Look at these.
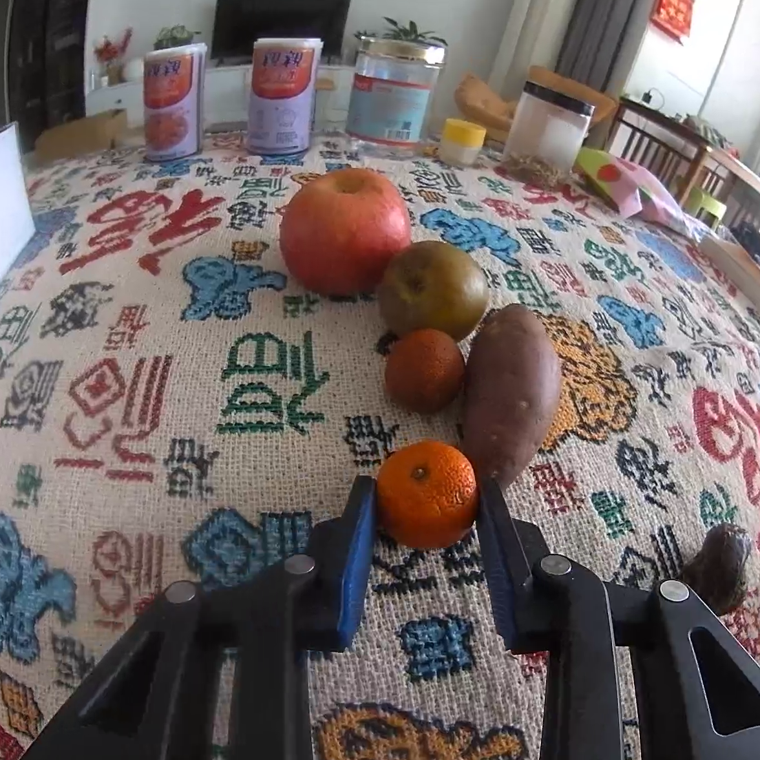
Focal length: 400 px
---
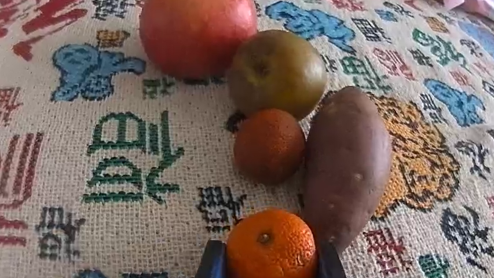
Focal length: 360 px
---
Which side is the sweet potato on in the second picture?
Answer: right
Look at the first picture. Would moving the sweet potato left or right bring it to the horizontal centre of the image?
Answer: left
